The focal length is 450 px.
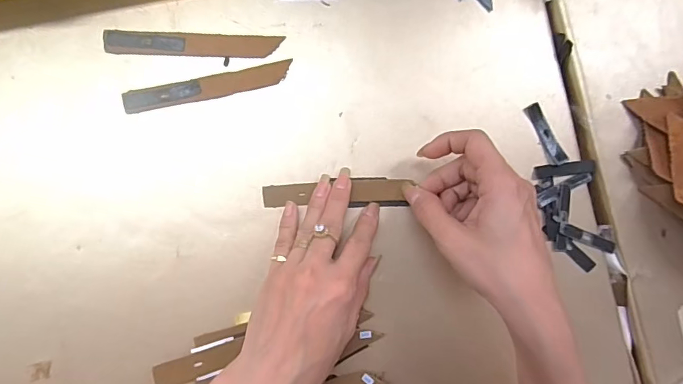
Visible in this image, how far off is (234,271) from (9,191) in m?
0.165

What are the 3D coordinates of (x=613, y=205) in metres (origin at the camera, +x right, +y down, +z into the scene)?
(0.223, 0.011, 0.366)

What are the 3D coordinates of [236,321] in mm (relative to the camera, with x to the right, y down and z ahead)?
(-76, 94, 324)

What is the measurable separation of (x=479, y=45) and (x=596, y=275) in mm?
209

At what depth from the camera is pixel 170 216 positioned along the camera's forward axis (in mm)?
326

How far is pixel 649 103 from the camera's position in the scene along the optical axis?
1.182 feet

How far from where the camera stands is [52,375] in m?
0.314

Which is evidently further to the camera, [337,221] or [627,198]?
[627,198]

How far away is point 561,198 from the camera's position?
1.175 feet

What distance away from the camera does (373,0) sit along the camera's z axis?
347 mm

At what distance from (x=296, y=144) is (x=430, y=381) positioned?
0.688ft

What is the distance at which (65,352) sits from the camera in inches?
12.39

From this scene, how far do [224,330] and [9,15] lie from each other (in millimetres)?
268

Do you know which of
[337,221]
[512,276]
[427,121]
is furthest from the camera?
[427,121]

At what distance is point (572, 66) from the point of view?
1.200ft

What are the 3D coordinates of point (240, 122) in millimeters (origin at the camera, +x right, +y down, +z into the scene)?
(-75, -52, 333)

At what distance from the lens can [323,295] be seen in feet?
0.918

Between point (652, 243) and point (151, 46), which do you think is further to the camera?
point (652, 243)

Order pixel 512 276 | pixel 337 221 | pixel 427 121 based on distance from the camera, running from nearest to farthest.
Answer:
pixel 512 276
pixel 337 221
pixel 427 121

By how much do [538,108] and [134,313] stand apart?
346 mm

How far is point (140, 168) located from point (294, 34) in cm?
15.1

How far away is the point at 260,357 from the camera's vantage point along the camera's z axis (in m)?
0.276

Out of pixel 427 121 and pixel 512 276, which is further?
pixel 427 121
